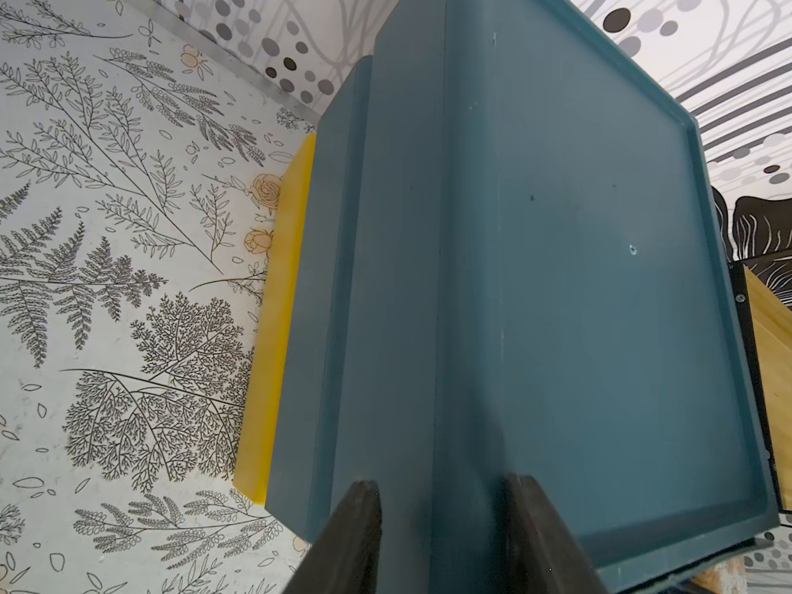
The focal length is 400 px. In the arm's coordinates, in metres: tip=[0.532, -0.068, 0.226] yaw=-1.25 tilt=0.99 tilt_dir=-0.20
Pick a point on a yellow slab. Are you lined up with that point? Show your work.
Yellow slab: at (247, 465)
Going straight down, the gripper lands at: (435, 493)
Error right in the image ≈ 0.001 m
Error up in the image ≈ -0.007 m, after correcting for the viewing angle (in raw pixels, the point is above the landing spot)
Image right, in the arm's axes = (cos(yaw), sin(yaw)) = (cos(-1.25), sin(-1.25)) = (0.315, -0.949)
Image up, in the arm's axes = (-sin(yaw), cos(yaw)) = (0.949, 0.315)
Move = error right × image right + error up × image up = 0.001 × (0.315, -0.949) + (-0.007) × (0.949, 0.315) = (-0.006, -0.003) m
Target = tip + move = (0.532, -0.068) + (-0.006, -0.003) = (0.526, -0.071) m
Distance to move = √((-0.006)² + (-0.003)²) = 0.007 m
Lined up (within 0.02 m)? 0.007 < 0.02, so yes
